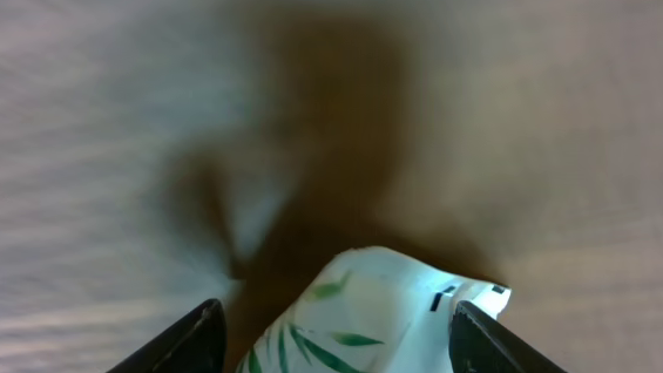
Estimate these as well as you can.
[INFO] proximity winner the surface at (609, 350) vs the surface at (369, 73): the surface at (369, 73)
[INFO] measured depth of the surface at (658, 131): 10 centimeters
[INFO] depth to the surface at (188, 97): 9 centimeters
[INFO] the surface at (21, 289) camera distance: 10 centimeters
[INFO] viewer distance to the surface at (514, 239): 11 centimeters
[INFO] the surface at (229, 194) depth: 10 centimeters
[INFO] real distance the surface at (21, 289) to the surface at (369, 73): 11 centimeters
